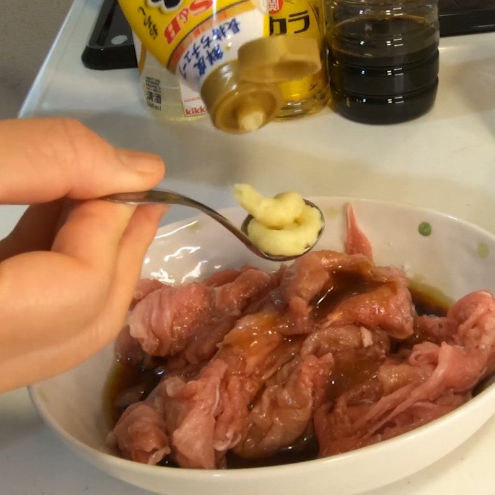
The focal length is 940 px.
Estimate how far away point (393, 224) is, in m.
0.420
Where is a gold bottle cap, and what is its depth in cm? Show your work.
Position in the image: (278, 59)
Endpoints: (238, 63), (320, 54)
Size in the image = √((320 − 238)² + (63 − 54)²) = 82 px
Real size ≈ 3.3 cm
Distance from the camera = focal length × real size ÷ size in the image = 940 × 3.3 ÷ 82 = 37.8 cm
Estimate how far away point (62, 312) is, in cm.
29.9
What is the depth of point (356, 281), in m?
0.404
